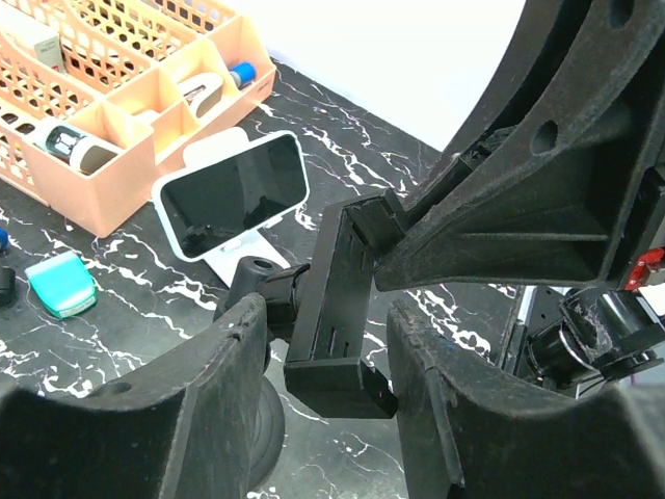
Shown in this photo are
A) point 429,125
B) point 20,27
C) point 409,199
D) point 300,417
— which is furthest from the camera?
point 429,125

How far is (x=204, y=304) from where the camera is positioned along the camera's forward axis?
43.5 cm

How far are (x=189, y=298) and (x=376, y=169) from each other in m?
0.307

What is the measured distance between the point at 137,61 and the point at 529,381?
0.544 meters

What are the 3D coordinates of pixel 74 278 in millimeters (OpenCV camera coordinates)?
(-227, 25, 393)

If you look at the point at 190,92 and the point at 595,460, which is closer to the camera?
the point at 595,460

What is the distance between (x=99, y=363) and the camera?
37.9cm

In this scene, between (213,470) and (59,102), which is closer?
(213,470)

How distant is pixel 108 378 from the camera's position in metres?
0.373

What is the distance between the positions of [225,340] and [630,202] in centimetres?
11.8

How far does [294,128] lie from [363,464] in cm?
42.5

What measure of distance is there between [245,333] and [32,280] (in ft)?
1.170

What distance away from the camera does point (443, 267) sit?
164mm

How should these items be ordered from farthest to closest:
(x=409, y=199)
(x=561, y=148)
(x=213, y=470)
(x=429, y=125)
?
(x=429, y=125) > (x=409, y=199) > (x=561, y=148) > (x=213, y=470)

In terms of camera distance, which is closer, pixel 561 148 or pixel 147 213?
pixel 561 148

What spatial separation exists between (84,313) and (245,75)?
1.233ft

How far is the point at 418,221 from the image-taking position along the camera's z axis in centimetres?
16.2

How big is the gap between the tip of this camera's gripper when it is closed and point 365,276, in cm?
2.1

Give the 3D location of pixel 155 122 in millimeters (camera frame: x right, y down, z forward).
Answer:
(-186, -134, 472)

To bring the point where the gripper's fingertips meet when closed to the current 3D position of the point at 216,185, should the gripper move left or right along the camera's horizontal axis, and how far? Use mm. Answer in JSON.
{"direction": "left", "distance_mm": 97}

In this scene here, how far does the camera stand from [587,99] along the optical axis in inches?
4.26

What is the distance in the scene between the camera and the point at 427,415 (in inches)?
3.43

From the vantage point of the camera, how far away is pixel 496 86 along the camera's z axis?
0.147 m

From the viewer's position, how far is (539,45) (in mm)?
130

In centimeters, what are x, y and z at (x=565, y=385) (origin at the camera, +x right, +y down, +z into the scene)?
(24.6, 14.3, 46.7)

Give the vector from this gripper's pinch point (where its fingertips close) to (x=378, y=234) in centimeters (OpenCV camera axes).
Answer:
(1.9, -2.5, 1.7)

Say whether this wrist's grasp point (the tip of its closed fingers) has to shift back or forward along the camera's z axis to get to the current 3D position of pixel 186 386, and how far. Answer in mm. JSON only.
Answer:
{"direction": "back", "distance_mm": 73}
